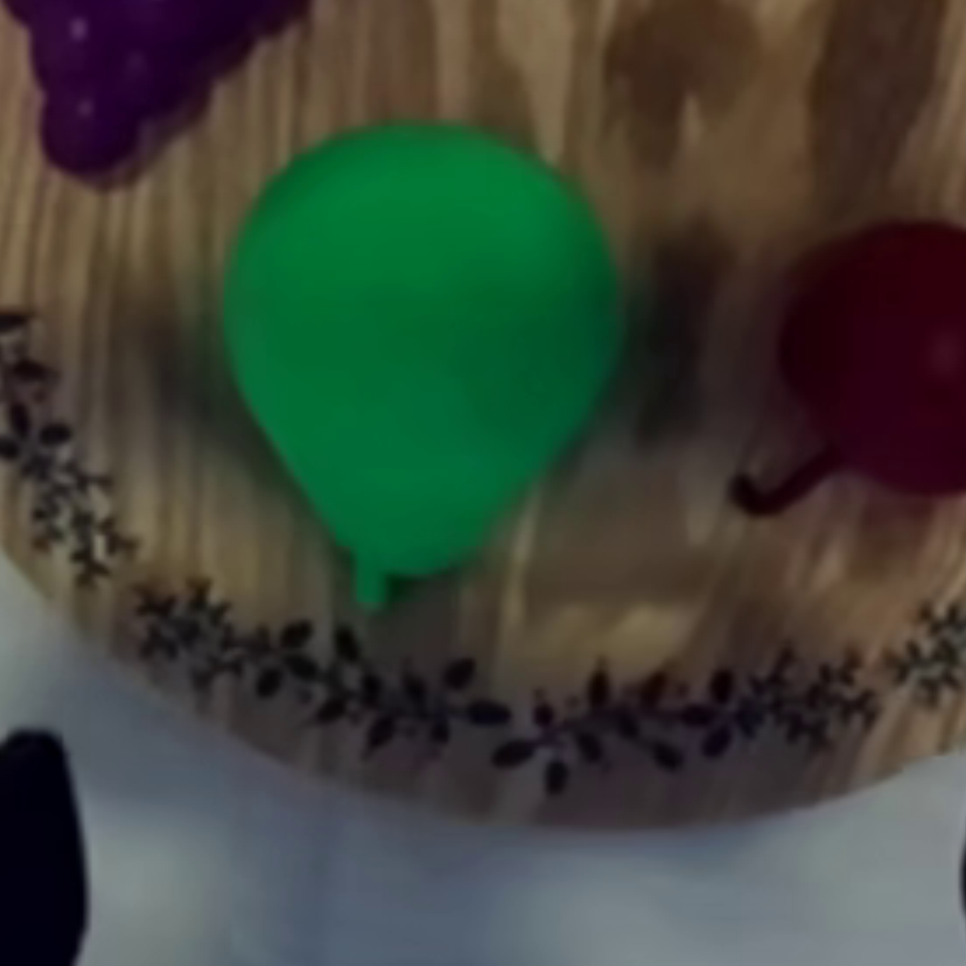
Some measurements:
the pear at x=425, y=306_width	66 mm
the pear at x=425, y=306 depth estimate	215 mm
